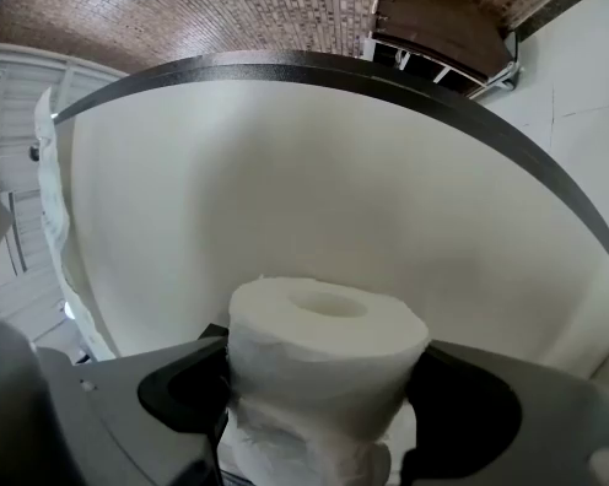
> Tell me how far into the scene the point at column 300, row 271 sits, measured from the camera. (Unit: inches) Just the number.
5.5
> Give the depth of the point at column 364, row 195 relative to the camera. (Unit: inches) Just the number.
4.5
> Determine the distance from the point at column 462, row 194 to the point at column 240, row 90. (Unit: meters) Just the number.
0.171
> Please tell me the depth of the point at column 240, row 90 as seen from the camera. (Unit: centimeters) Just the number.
10.7
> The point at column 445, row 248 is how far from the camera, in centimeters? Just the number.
11.1
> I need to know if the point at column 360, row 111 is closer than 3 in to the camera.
no
